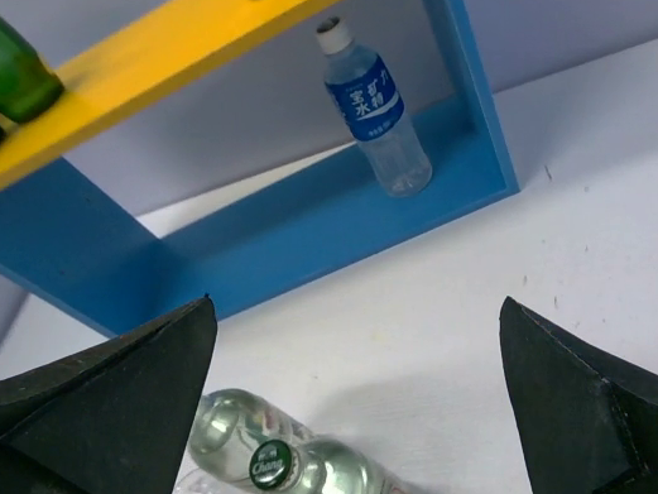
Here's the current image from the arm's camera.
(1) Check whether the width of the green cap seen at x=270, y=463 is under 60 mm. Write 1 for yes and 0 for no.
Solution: 1
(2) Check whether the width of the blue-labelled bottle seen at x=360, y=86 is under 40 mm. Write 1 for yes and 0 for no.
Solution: 0
